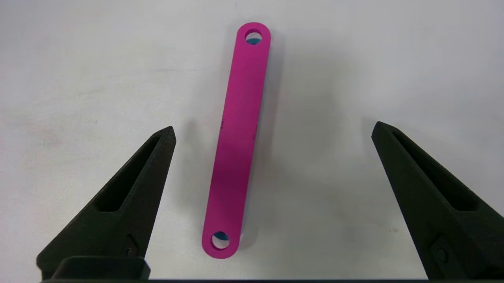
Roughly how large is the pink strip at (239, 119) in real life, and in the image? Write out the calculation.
Real size ≈ 13.2 cm
Opposite edges: (217, 257), (256, 22)
Size in pixels = √((256 − 217)² + (257 − 22)²) = 238 px
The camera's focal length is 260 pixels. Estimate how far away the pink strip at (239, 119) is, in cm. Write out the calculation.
Distance = focal length × real size / size in pixels = 260 × 13.2 / 238 = 14.4 cm
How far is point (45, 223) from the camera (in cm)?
15.1
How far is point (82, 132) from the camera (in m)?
0.159
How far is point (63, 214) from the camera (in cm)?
15.1
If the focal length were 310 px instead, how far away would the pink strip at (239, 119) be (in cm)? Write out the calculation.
Distance = focal length × real size / size in pixels = 310 × 13.2 / 238 = 17.2 cm
